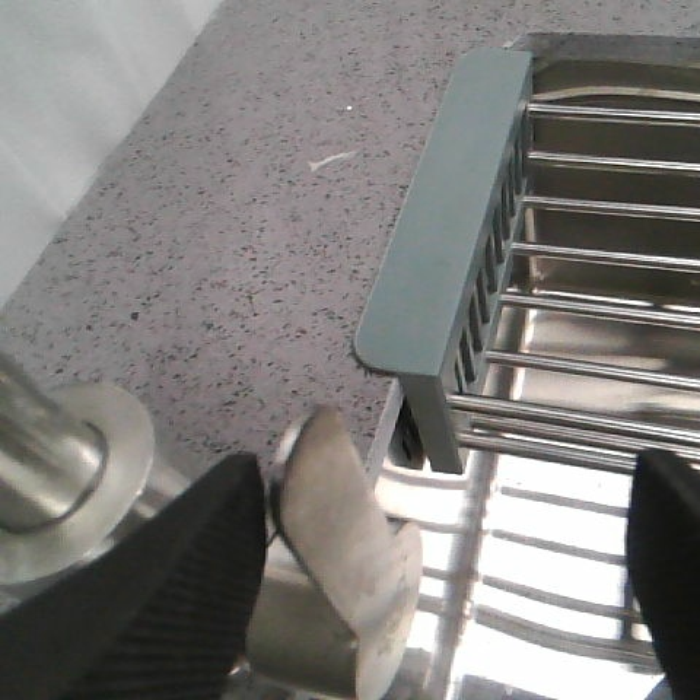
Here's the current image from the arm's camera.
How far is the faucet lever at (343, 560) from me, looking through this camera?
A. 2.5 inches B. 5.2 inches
B

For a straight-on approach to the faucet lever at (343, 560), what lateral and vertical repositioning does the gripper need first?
left 0.8 inches and down 0.7 inches

